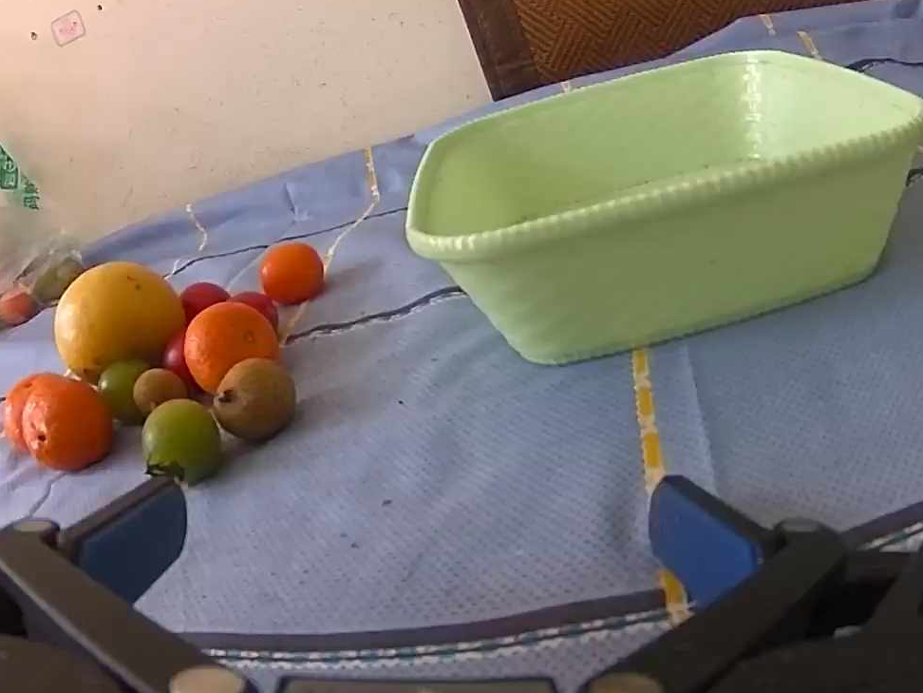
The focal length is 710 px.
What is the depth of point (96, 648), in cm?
6.1
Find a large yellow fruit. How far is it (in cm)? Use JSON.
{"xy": [117, 312], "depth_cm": 29.7}
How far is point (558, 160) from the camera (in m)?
0.336
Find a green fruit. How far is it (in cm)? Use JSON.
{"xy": [180, 436], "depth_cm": 23.0}
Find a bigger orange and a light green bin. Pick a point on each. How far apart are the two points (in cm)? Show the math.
Bigger orange: at (233, 334), depth ≈ 27.0 cm
Light green bin: at (670, 201), depth ≈ 17.3 cm
Difference across the image ≈ 14.1 cm
Depth difference = 27.0 - 17.3 = 9.7 cm
Total distance = sqrt(difference across the image^2 + depth difference^2) = sqrt(14.1^2 + 9.7^2) = 17.1 cm
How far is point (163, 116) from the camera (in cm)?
56.0
